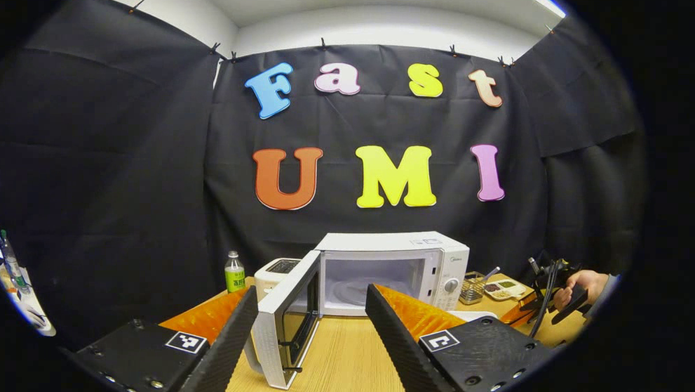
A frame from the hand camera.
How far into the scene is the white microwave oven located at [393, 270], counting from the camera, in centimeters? 65.4cm
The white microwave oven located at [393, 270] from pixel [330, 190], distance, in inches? 17.4in
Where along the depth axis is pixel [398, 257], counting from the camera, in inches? 20.1in
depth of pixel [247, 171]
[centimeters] 89.6cm
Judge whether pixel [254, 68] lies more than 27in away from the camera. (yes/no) Yes
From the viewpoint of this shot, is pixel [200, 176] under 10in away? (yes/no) No
